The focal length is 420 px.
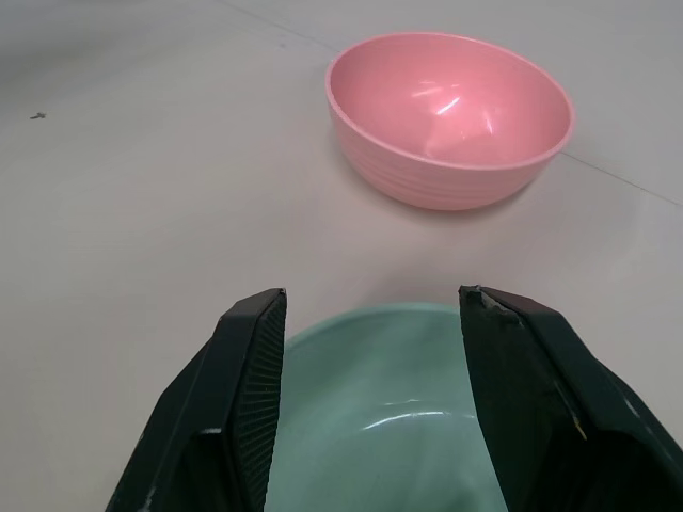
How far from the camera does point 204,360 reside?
67mm

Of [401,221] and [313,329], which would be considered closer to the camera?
[313,329]

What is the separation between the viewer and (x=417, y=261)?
220 millimetres

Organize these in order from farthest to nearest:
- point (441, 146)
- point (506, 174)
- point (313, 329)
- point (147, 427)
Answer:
point (441, 146), point (506, 174), point (313, 329), point (147, 427)

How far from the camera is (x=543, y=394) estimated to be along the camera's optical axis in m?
0.063

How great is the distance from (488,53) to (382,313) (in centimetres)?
20.1

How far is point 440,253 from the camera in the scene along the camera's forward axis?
224 mm

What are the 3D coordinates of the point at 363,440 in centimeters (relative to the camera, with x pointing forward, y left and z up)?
(14.4, -0.9, -6.3)

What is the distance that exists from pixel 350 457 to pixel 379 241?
116 mm

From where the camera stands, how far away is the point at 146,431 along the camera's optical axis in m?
0.060

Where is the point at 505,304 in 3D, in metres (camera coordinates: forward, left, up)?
(0.080, -0.032, -0.009)

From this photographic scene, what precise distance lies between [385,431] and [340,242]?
10.6 centimetres

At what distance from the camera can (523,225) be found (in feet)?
0.790

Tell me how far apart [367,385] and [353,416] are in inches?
0.47

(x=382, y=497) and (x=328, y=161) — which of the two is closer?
(x=382, y=497)

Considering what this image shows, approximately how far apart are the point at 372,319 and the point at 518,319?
0.064 meters

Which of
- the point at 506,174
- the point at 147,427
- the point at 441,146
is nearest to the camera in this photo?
the point at 147,427

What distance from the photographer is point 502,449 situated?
0.078 m

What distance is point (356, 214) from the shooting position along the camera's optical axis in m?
0.239

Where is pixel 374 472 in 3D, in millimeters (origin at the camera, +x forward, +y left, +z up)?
(140, -13, -72)

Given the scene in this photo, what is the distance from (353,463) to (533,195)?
195 mm

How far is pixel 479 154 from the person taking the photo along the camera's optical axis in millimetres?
255

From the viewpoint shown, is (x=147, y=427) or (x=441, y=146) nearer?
(x=147, y=427)
